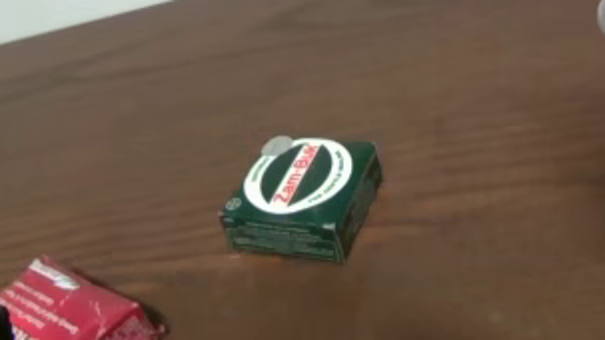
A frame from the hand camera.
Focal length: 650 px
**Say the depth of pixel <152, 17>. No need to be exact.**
approximately 592 millimeters

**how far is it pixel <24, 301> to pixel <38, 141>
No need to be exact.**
approximately 205 millimeters

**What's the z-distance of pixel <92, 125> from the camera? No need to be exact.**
approximately 471 millimeters

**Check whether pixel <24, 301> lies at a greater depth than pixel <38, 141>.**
no

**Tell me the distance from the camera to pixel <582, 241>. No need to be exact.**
approximately 292 millimeters

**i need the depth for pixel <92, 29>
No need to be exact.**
approximately 605 millimeters

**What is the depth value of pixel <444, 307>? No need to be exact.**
approximately 285 millimeters

